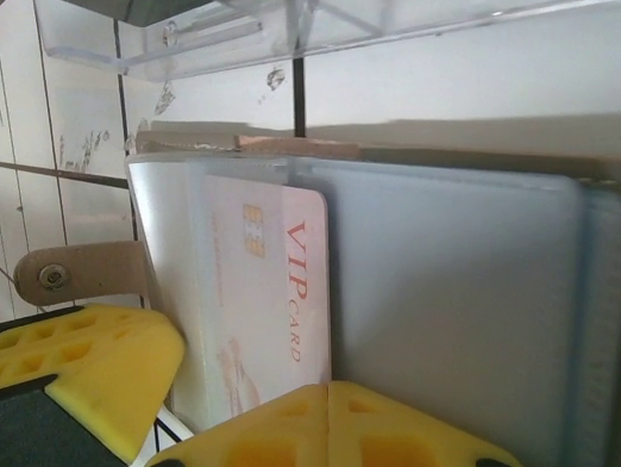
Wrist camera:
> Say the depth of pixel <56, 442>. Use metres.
About 0.127 metres.
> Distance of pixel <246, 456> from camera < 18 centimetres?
Yes
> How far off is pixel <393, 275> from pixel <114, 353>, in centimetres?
That's roughly 9.4 centimetres.
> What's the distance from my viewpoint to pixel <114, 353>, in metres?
Somewhere near 0.135 metres.
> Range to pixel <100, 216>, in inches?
Maybe 8.3 inches.
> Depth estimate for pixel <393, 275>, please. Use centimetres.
Looks like 7.9 centimetres.
